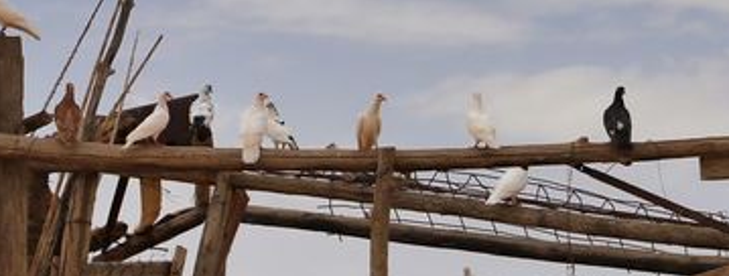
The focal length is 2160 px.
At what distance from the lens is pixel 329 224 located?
15858mm

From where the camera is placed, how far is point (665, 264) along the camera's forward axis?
1517 centimetres

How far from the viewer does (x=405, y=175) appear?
44.3 feet

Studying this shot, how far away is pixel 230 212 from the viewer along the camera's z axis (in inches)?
561

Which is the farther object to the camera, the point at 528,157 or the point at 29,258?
the point at 29,258

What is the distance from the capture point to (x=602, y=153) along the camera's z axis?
39.0ft

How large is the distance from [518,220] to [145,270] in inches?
124

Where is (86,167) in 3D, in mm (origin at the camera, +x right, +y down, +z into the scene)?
(-1740, 184, 13500)

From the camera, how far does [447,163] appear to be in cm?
1225

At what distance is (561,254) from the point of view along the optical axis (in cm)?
1535

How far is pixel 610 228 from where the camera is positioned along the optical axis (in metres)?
13.7

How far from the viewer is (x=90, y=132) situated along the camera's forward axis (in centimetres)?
1464

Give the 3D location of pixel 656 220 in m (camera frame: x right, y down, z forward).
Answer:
(1.90, 0.53, 13.98)

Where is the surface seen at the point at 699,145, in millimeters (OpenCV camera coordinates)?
(1837, 39, 11811)

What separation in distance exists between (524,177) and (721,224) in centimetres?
170

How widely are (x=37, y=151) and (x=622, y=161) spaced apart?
12.7 ft

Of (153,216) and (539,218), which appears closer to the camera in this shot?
(539,218)

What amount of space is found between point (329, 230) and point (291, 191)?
217 centimetres

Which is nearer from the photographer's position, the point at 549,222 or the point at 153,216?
the point at 549,222

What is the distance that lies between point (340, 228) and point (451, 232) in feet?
3.00

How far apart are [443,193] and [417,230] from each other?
4.86 ft
